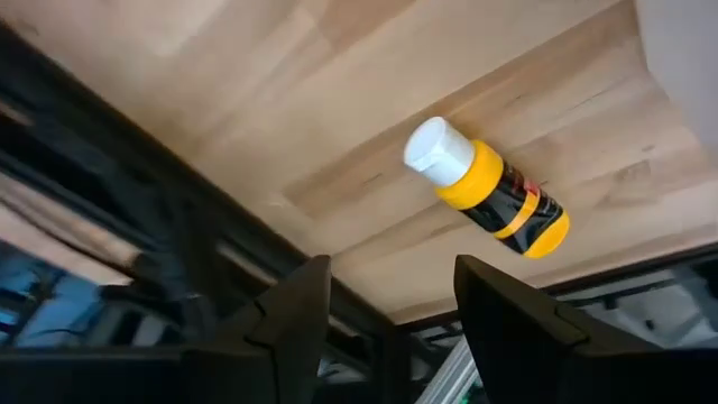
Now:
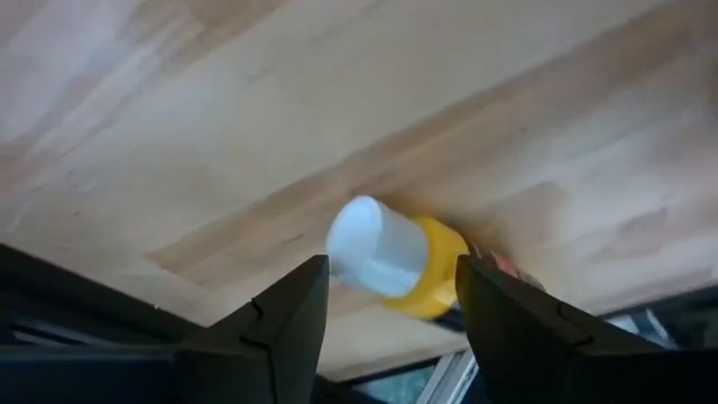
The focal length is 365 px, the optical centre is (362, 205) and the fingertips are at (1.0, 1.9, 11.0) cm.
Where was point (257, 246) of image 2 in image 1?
[350, 183]
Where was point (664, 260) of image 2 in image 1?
[666, 213]
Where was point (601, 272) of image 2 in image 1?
[612, 220]
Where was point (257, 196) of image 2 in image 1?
[354, 144]
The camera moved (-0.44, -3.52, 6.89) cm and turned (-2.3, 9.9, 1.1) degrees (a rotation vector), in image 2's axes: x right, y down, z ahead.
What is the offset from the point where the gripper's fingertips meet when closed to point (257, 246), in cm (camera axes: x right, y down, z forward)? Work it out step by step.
Same point in image 1: (350, 183)
Lens distortion: small
Without the rotation = (350, 183) rotated by (2.3, -9.9, -1.1) degrees = (285, 168)
Parallax in y = 168 - 246 = -78 px
Pixels from centre = 168 - 205 = -37 px
Depth = (focal length * move down - pixels from centre * move ahead) / parallax = (365 * (-3.52) - (-37) * 6.89) / (-78) = (-1284.8 - (-254.93)) / (-78) = -1029.87 / (-78) = 13.2 cm
Right of the camera = (x - centre x) * depth / focal length = (257 - 362) * 13.2 / 365 = -3.8 cm
Down from the camera = (y - centre y) * depth / focal length = (246 - 205) * 13.2 / 365 = 1.5 cm
From the fingertips = (right, down, depth) - fingertips = (-3.8, 1.5, 13.2) - (1.0, 1.9, 11.0) = (-4.8, -0.4, 2.2) cm
If I closed now, would that point be between the fingertips? no
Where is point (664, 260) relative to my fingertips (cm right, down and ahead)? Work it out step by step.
Same point in image 1: (666, 213)
Lens distortion: small
Without the rotation = (666, 213) rotated by (2.3, -9.9, -1.1) degrees = (572, 194)
Parallax in x = 572 - 664 = -92 px
Pixels from centre = 572 - 362 = 210 px
Depth = (focal length * move right - pixels from centre * move ahead) / parallax = (365 * (-0.44) - 210 * 6.89) / (-92) = (-160.6 - 1446.9) / (-92) = -1607.5 / (-92) = 17.5 cm
Right of the camera ≈ 14.7 cm
Down from the camera ≈ 2.7 cm
From the fingertips = (right, down, depth) - fingertips = (14.7, 2.7, 17.5) - (1.0, 1.9, 11.0) = (13.7, 0.8, 6.5) cm
If I closed now, would that point be between the fingertips? no
